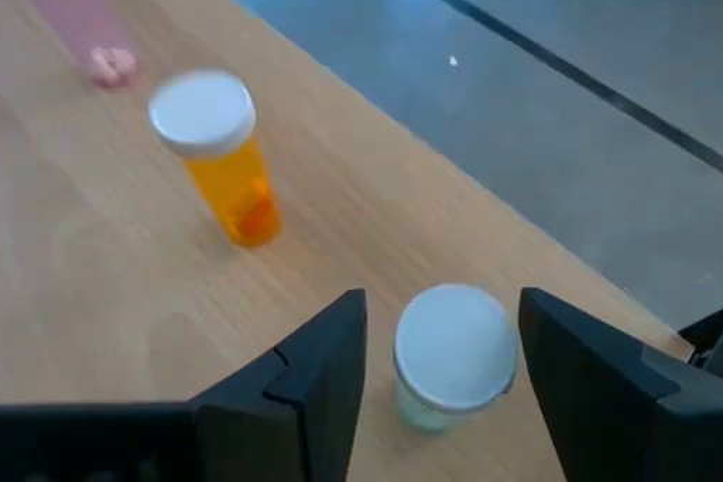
the pink bottle at 81,14 sideways distance from gripper = left 178 mm
remaining TCP advance to the pink bottle at 81,14 = 158 mm
vertical fingertip jog to the pink bottle at 81,14 in wrist frame = up 77 mm
